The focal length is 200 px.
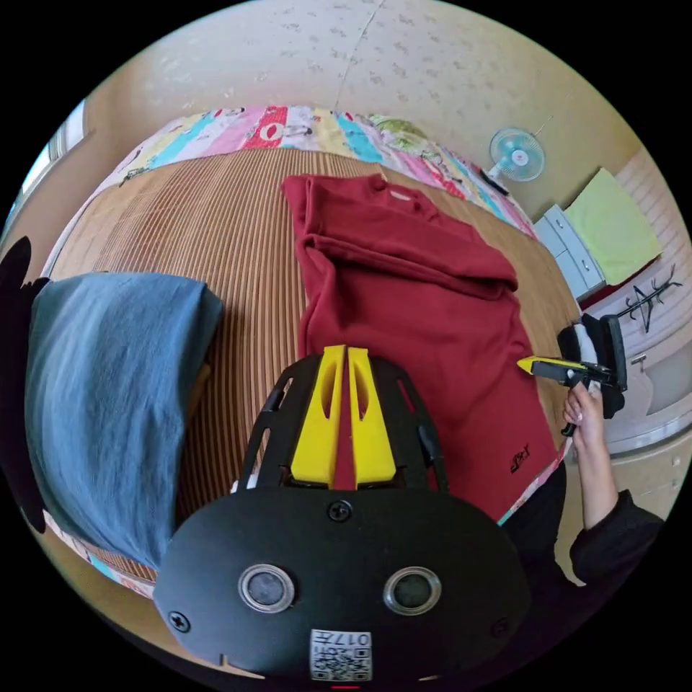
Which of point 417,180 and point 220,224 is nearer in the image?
point 220,224

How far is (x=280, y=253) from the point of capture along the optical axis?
259 mm

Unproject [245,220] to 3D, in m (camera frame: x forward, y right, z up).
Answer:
(0.262, -0.165, 0.212)

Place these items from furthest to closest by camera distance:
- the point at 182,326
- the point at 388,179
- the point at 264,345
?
the point at 388,179, the point at 264,345, the point at 182,326

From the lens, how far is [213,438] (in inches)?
6.92

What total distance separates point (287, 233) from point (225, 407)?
25.9 cm

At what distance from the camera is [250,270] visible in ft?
0.784

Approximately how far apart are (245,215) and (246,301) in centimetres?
17.4

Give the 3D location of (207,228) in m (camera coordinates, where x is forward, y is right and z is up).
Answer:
(0.239, -0.222, 0.196)

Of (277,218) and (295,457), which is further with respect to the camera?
(277,218)

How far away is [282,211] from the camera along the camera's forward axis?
0.284 metres

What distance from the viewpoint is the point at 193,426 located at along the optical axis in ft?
0.567

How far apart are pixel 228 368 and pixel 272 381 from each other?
53 millimetres

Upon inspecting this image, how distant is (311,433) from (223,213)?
0.375 m

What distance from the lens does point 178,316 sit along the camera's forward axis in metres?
0.152

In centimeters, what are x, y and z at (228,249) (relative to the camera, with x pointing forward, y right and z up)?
(23.9, -17.1, 14.6)

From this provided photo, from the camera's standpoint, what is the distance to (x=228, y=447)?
17.7 cm

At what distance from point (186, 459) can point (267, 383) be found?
0.420ft

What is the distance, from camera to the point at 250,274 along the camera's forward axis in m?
0.237

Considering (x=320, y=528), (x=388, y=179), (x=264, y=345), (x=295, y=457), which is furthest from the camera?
(x=388, y=179)

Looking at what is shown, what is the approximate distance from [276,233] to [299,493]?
324mm

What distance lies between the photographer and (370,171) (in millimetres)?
412

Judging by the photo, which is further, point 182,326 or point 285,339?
point 285,339
